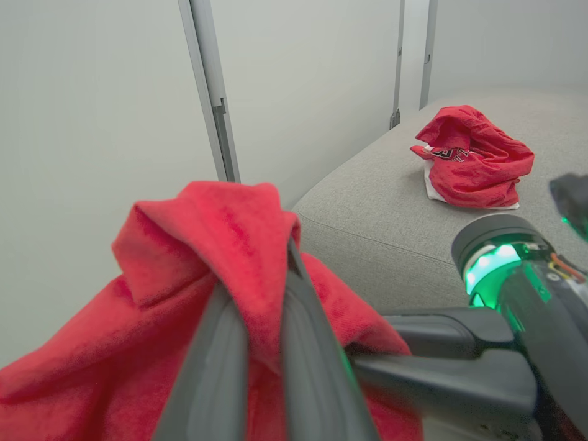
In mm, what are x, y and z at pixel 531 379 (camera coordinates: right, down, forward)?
(67, 45, 89)

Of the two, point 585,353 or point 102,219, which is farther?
point 102,219

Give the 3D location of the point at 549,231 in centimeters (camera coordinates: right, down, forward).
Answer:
(30.5, 1.3, 37.9)

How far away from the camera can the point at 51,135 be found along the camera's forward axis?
402 millimetres

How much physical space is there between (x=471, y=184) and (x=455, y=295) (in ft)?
0.472

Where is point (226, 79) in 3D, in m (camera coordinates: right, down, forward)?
(-0.147, -0.309, 0.644)

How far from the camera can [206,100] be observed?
2.004 ft

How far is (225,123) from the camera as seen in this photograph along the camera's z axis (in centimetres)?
66.8

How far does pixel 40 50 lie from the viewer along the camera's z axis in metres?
0.365

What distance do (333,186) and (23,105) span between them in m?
0.487

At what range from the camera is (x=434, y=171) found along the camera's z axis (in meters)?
0.454

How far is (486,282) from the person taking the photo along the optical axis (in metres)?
0.142

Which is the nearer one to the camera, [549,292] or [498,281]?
[549,292]

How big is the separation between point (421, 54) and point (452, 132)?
1.241 m

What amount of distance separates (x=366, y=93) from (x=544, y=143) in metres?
0.760

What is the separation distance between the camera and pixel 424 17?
1.328 m

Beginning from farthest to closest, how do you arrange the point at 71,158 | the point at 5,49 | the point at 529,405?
the point at 71,158
the point at 5,49
the point at 529,405

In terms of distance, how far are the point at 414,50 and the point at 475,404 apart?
1.667 m

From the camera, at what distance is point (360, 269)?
0.449 meters

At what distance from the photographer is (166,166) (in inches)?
22.42

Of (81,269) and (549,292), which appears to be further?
(81,269)

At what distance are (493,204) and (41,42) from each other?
63.9 centimetres

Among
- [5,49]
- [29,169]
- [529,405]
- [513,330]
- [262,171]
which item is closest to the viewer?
[529,405]
